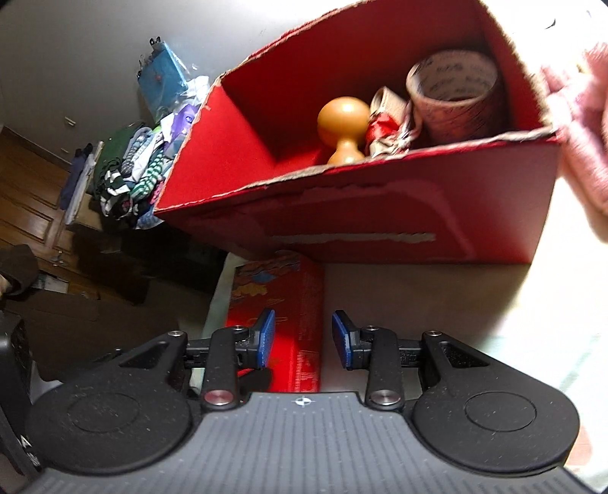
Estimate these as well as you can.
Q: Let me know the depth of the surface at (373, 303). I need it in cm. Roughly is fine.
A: 22
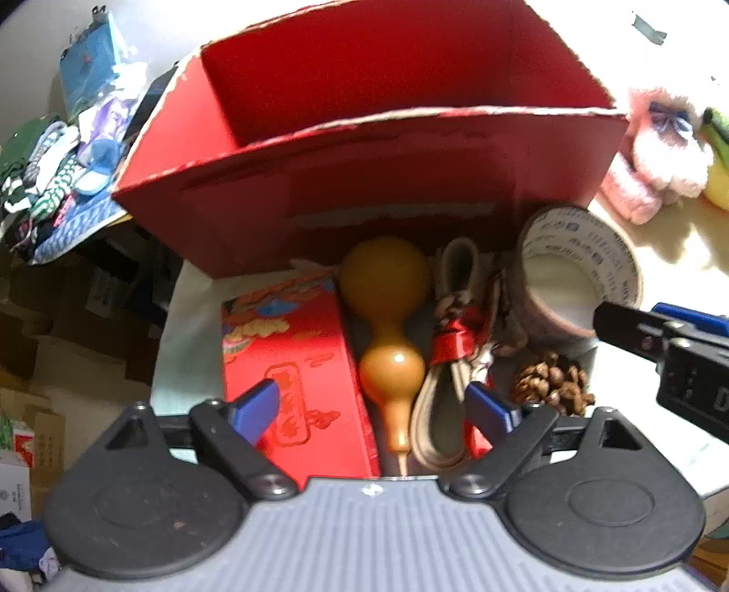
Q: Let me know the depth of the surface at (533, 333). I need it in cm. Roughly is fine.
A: 18
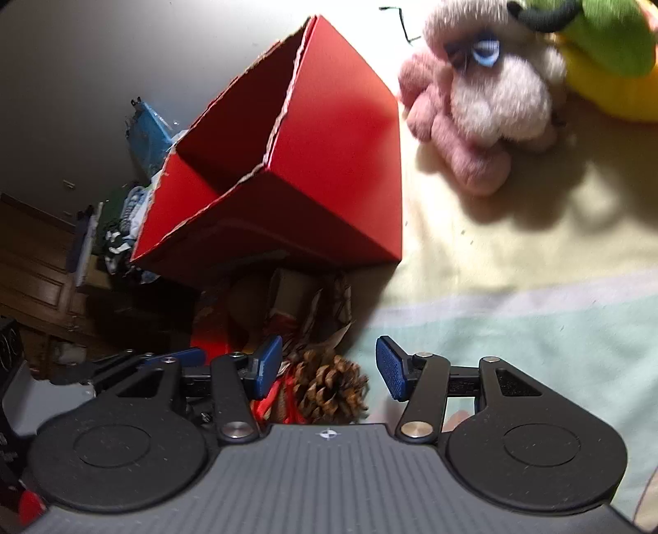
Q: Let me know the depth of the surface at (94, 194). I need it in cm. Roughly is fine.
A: 130
